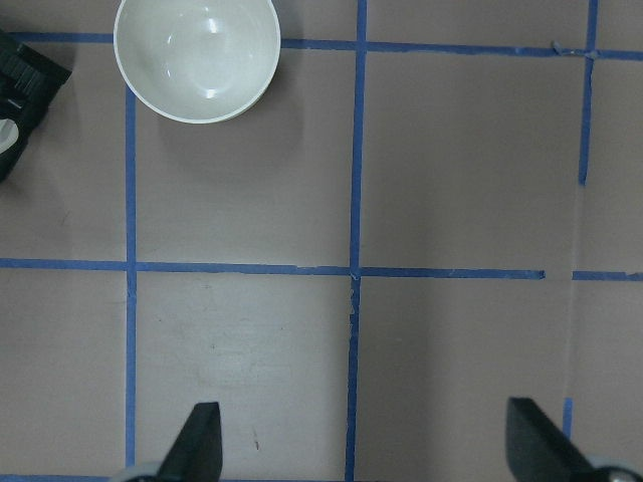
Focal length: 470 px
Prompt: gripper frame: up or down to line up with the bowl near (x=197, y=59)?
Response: Up

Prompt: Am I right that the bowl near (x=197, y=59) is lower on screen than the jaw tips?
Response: No

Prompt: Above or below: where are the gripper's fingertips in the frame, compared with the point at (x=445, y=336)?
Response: Below

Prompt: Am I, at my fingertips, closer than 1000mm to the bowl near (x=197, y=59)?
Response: Yes

